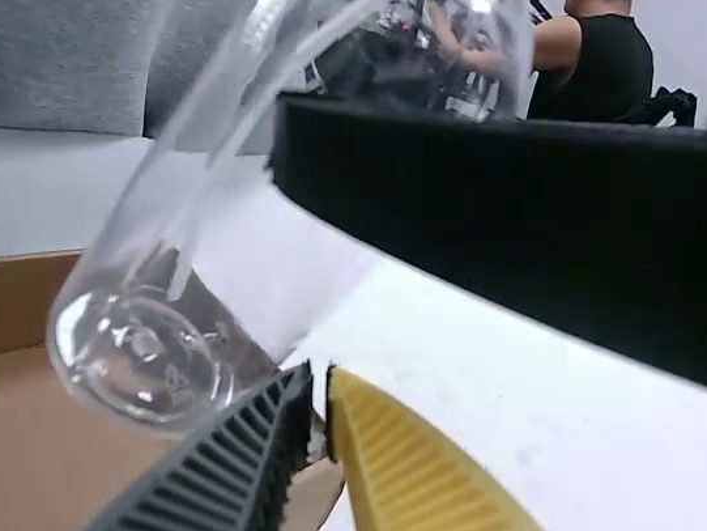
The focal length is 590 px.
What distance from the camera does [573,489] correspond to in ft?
1.117

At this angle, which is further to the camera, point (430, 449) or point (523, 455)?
point (523, 455)

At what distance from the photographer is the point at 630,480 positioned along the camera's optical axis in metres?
0.363

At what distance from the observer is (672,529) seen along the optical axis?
1.107 ft

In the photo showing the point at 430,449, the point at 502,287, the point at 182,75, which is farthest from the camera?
the point at 182,75

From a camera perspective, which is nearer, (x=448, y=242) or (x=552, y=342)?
(x=448, y=242)

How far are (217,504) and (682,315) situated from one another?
68 mm

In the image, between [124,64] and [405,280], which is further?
[405,280]

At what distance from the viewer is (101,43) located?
38.1 cm

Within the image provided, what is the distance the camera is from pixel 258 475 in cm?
9.5

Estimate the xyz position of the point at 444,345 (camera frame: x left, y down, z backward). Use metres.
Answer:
(-0.067, 0.059, -0.431)

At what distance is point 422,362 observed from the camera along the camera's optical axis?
406 mm

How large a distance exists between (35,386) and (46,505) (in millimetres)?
67

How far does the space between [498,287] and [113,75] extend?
40.0 centimetres

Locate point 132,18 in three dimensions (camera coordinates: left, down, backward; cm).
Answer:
(14.1, -15.8, -38.0)

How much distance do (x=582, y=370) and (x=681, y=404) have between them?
8.1cm

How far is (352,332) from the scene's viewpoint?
1.349 feet

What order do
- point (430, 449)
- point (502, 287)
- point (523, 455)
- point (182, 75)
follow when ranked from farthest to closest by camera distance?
point (182, 75) → point (523, 455) → point (430, 449) → point (502, 287)

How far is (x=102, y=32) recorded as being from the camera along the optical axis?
1.230ft

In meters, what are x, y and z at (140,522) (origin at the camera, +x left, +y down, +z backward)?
(0.029, 0.035, -0.082)

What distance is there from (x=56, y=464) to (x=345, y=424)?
0.657ft

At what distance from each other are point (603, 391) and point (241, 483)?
405 millimetres

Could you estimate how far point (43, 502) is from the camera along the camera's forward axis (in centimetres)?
24.3
